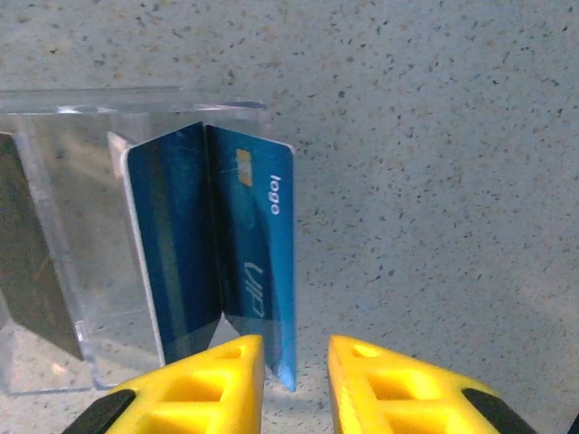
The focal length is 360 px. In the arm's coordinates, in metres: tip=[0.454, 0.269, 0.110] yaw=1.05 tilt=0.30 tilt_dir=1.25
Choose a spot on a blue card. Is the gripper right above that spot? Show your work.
Blue card: at (258, 244)
Going straight down, the gripper lands at: (277, 307)
Offset right in the image ≈ -0.002 m
Offset up in the image ≈ 0.016 m
Image right, in the arm's axes = (cos(yaw), sin(yaw)) = (cos(1.05), sin(1.05)) = (0.498, 0.867)
Image up, in the arm's axes = (-sin(yaw), cos(yaw)) = (-0.867, 0.498)
Move = offset right × image right + offset up × image up = -0.002 × (0.498, 0.867) + 0.016 × (-0.867, 0.498) = (-0.015, 0.006) m
New position = tip + move = (0.454, 0.269) + (-0.015, 0.006) = (0.439, 0.275) m
Distance to move = √((-0.015)² + 0.006²) = 0.016 m
Lined up (within 0.02 m)? 0.016 < 0.02, so yes
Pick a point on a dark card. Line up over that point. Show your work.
Dark card: at (27, 262)
Going straight down, the gripper lands at: (277, 307)
Offset right in the image ≈ -0.080 m
Offset up in the image ≈ 0.007 m
Image right, in the arm's axes = (cos(yaw), sin(yaw)) = (cos(1.05), sin(1.05)) = (0.498, 0.867)
Image up, in the arm's axes = (-sin(yaw), cos(yaw)) = (-0.867, 0.498)
Move = offset right × image right + offset up × image up = -0.080 × (0.498, 0.867) + 0.007 × (-0.867, 0.498) = (-0.046, -0.066) m
New position = tip + move = (0.454, 0.269) + (-0.046, -0.066) = (0.408, 0.203) m
Distance to move = √((-0.046)² + (-0.066)²) = 0.080 m
Already lined up (within 0.02 m)? 0.080 ≥ 0.02, so no
